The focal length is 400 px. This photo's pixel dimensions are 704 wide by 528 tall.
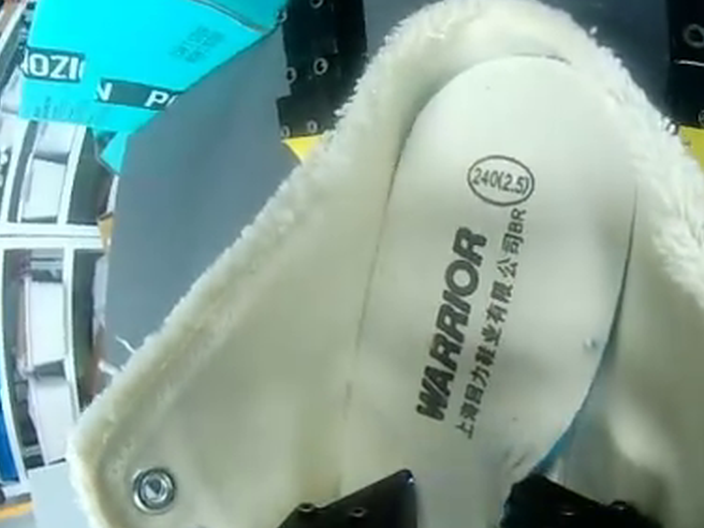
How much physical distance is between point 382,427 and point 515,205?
0.070 m

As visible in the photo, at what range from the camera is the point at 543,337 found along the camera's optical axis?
0.084 meters

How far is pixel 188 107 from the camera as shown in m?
0.281

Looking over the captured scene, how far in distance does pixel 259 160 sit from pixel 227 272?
0.131 m

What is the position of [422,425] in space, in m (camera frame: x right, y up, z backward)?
(0.018, -0.044, -0.100)

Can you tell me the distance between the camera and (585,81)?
0.254 ft

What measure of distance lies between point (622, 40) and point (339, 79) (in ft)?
0.284

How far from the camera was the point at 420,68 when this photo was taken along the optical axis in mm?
91

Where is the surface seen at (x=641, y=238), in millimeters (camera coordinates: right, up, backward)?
(59, 8, -66)

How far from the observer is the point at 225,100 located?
236mm

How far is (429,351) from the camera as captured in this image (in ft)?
0.333

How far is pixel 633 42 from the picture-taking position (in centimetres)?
8.7

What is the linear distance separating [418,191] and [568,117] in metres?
0.043

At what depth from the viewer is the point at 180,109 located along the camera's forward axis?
0.962ft

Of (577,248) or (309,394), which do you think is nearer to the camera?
(577,248)

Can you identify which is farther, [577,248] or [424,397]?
[424,397]

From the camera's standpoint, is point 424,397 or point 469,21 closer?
point 469,21

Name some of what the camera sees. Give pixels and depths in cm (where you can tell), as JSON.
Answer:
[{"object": "shoe", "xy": [223, 414]}, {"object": "white insole", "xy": [493, 302], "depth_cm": 9.2}]
